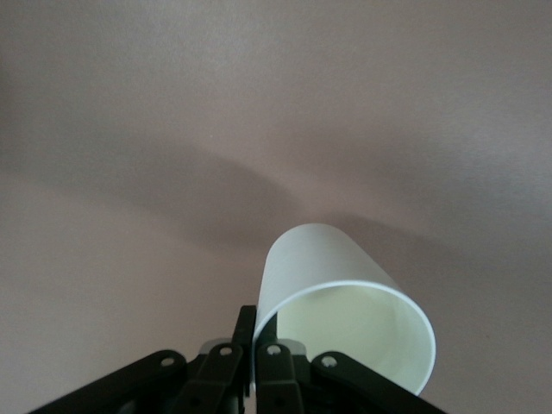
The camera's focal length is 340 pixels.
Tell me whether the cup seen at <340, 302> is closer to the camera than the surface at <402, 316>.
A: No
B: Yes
A
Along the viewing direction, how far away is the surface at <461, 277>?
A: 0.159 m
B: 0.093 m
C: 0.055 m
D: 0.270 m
D
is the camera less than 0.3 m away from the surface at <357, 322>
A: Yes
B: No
A
